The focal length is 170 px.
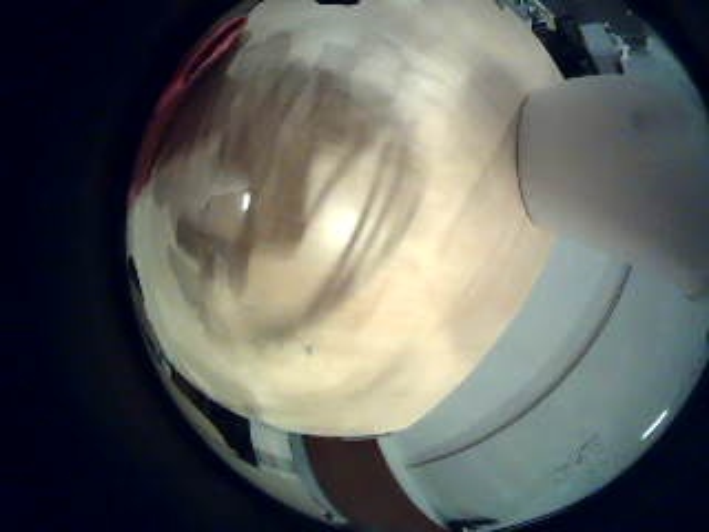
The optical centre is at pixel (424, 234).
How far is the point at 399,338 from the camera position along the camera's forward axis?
13.1 cm

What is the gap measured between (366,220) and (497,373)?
81.0cm

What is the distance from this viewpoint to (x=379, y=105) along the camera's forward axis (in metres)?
0.075

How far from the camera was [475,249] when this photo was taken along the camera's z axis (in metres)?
0.137

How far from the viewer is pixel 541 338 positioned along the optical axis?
468 millimetres

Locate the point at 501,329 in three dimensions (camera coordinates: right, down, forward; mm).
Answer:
(117, 145, 219)

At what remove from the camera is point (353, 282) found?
99mm

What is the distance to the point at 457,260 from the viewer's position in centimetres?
13.1

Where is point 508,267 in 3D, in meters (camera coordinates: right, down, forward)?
(0.091, 0.036, 0.169)

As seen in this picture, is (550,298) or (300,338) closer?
(300,338)

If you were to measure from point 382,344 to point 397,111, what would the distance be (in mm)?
173

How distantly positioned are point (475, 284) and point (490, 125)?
0.139 m

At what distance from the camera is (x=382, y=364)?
0.134 metres

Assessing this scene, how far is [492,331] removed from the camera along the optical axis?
8.11 inches

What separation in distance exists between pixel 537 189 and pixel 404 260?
123 millimetres

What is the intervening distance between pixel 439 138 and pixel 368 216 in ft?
0.213

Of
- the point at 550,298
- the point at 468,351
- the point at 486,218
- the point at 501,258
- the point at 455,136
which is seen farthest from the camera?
the point at 550,298

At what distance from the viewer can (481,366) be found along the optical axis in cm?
58.9

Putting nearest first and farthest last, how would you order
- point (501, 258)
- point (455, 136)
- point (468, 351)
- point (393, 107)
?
1. point (393, 107)
2. point (455, 136)
3. point (501, 258)
4. point (468, 351)

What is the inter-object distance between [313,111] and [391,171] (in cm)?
5.4

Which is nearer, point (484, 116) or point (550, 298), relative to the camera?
point (484, 116)

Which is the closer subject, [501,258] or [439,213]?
[439,213]

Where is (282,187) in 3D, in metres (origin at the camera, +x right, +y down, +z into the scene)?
(-0.074, -0.024, 0.067)
